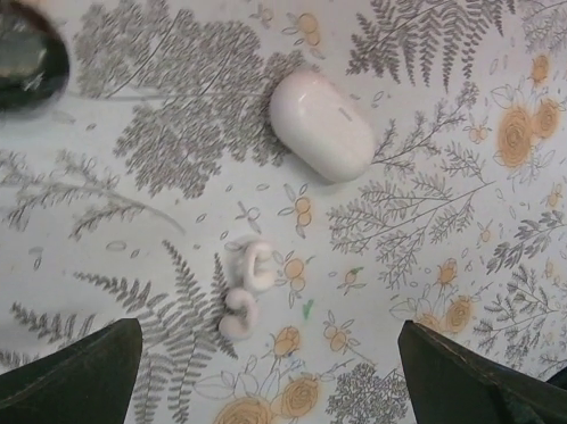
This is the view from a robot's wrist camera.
Prompt: Do I correct left or right to get aligned with the white earbud near [236, 326]?
1. right
2. left
Response: 2

